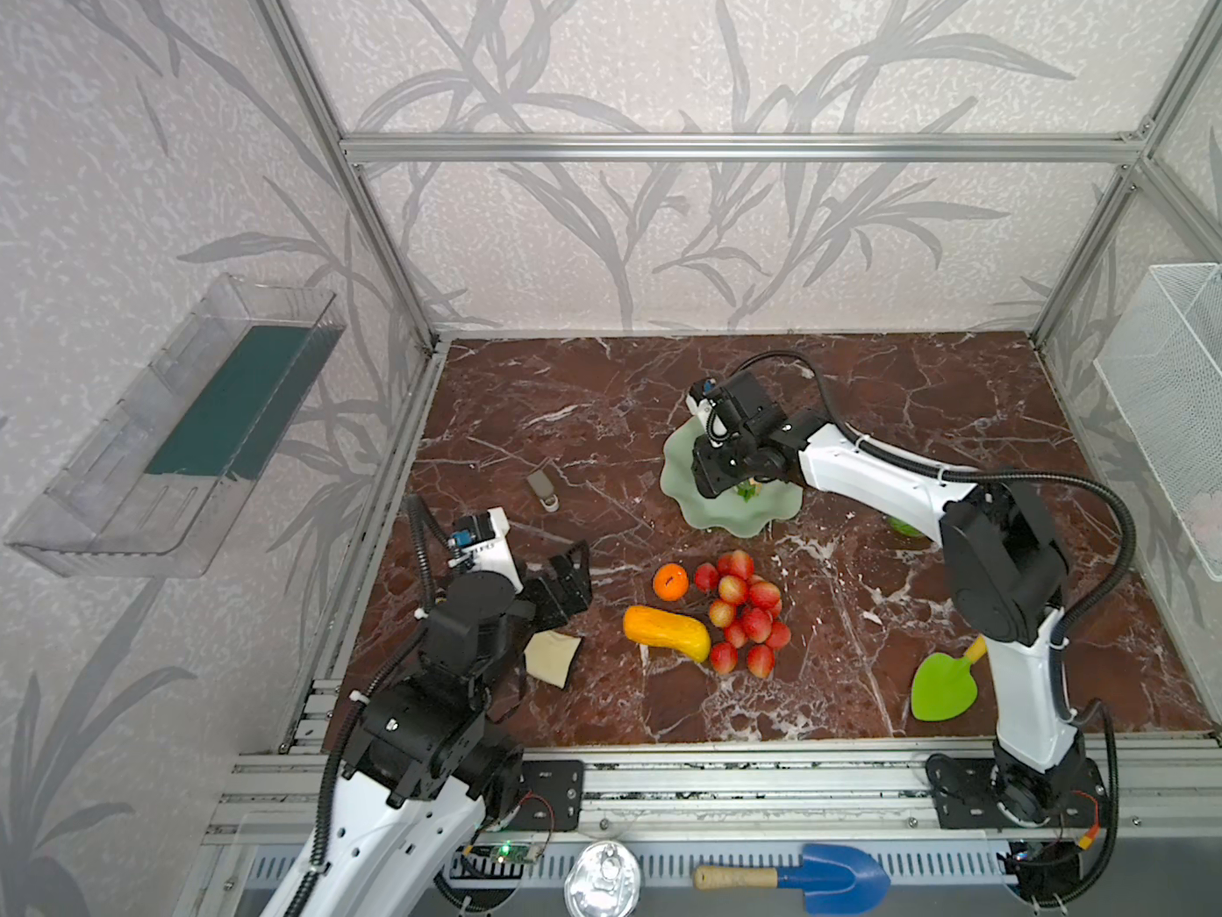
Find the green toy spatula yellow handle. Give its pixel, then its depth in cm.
(945, 686), 83.6 cm
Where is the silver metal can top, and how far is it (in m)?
(603, 877), 0.661 m
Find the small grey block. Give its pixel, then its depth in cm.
(543, 488), 98.6 cm
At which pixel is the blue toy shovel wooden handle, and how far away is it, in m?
(831, 880), 0.706 m
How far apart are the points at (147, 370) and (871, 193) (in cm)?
97.8
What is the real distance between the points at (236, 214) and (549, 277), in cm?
48.5
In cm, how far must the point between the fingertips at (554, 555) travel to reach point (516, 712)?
18.4
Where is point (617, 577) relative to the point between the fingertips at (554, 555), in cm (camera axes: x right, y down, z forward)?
5.1, 7.5, 16.8
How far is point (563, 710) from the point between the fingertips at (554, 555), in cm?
21.8
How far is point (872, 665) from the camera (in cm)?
85.7
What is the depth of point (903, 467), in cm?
59.5
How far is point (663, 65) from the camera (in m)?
0.892
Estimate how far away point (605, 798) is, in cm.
76.5
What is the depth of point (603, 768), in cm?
78.5
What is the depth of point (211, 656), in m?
0.748
